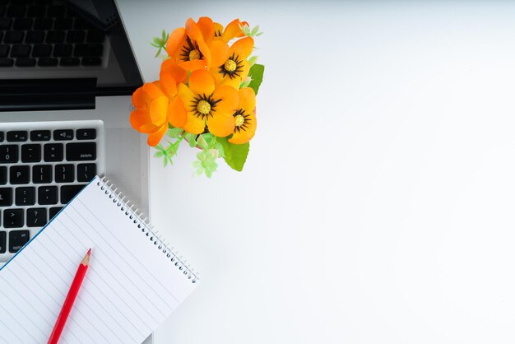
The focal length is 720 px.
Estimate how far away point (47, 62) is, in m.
0.574
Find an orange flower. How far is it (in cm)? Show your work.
Location: (208, 104)
Opposite edges: (191, 74), (225, 136)
Apparent span = √((225 - 191)² + (136 - 74)²) = 71 px
Actual span ≈ 5.3 cm
Distance from the camera = focal length · actual span / apparent span = 720 · 5.3 / 71 = 53.7 cm
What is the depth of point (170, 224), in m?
0.637
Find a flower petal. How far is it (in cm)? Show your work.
Location: (245, 132)
Opposite edges: (235, 143), (255, 113)
Apparent span = √((255 - 235)² + (143 - 113)²) = 36 px
Actual span ≈ 2.8 cm
Distance from the camera = focal length · actual span / apparent span = 720 · 2.8 / 36 = 56.0 cm
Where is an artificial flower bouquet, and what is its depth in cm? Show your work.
Location: (202, 94)
Opposite edges: (196, 171), (219, 25)
Apparent span = √((219 - 196)² + (171 - 25)²) = 148 px
Actual span ≈ 11.2 cm
Distance from the camera = focal length · actual span / apparent span = 720 · 11.2 / 148 = 54.5 cm
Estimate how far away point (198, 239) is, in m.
0.637
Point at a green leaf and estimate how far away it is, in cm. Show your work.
Location: (234, 153)
Opposite edges: (222, 137), (243, 169)
Apparent span = √((243 - 222)² + (169 - 137)²) = 38 px
Actual span ≈ 3.0 cm
Distance from the camera = focal length · actual span / apparent span = 720 · 3.0 / 38 = 56.8 cm
